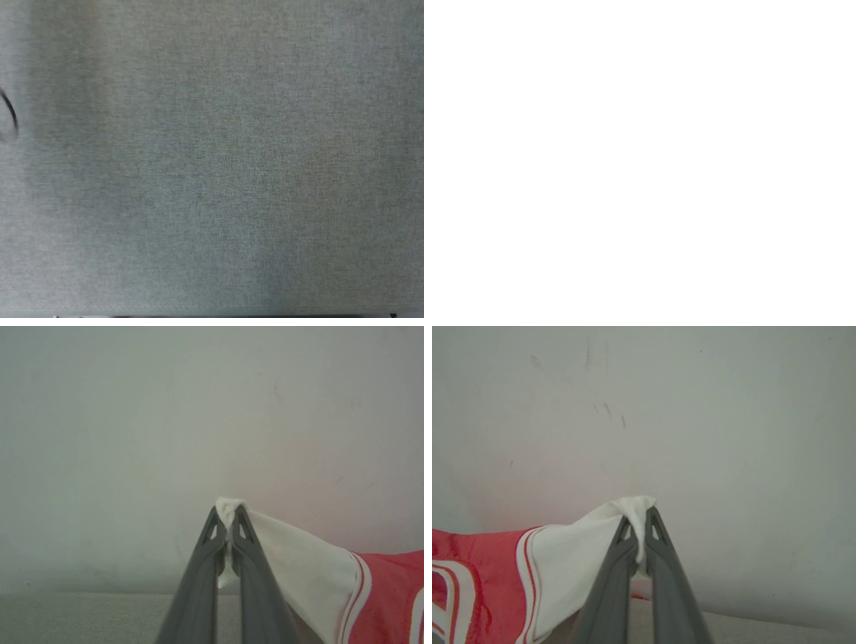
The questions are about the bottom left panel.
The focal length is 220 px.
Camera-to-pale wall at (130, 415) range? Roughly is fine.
290 mm

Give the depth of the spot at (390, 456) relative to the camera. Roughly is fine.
293 mm

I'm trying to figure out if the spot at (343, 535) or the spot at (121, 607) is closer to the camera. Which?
The spot at (121, 607)

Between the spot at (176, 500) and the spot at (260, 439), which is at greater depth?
The spot at (176, 500)

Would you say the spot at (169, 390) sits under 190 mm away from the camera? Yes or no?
No

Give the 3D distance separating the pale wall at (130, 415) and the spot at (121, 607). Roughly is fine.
235 mm

